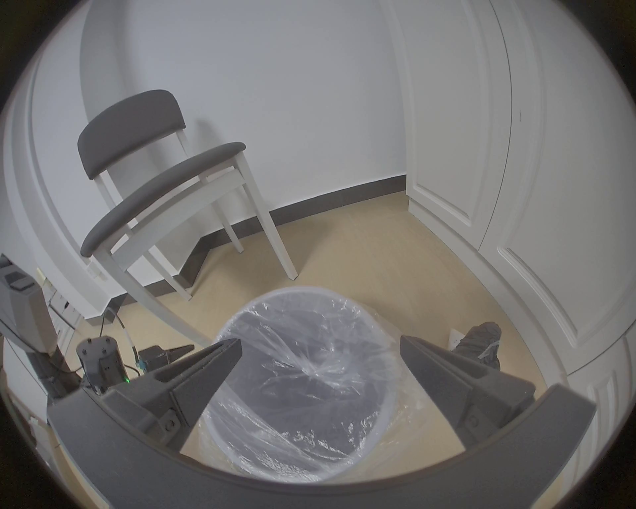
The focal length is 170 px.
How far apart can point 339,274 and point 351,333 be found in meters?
0.360

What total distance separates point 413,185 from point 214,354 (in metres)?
0.747

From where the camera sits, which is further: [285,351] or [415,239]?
[415,239]

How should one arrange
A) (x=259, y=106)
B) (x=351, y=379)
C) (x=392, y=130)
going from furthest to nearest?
1. (x=392, y=130)
2. (x=259, y=106)
3. (x=351, y=379)

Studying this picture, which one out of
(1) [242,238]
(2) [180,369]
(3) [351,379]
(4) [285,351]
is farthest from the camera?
(1) [242,238]

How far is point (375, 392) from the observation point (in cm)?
14.7

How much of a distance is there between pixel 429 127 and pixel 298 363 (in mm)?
666

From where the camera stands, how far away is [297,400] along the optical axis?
0.187 meters

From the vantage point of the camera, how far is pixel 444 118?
0.313 meters

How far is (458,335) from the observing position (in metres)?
0.319

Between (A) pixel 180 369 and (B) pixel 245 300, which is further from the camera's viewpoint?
(B) pixel 245 300

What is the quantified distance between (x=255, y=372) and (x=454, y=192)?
2.046 feet

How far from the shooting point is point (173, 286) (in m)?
0.565

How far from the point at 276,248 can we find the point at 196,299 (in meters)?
0.464

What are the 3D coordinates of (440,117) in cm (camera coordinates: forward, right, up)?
(32.2, 33.4, 37.6)

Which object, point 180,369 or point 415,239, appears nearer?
point 180,369

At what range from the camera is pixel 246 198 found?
78.4 centimetres

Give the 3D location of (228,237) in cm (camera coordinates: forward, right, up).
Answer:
(88.3, -49.8, 10.0)

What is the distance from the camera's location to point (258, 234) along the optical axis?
87.8cm

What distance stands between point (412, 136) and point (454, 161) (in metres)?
0.208

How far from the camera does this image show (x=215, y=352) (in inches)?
2.53

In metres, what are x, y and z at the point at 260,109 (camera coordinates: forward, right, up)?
(0.542, -0.231, 0.589)

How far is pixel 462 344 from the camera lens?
220 mm
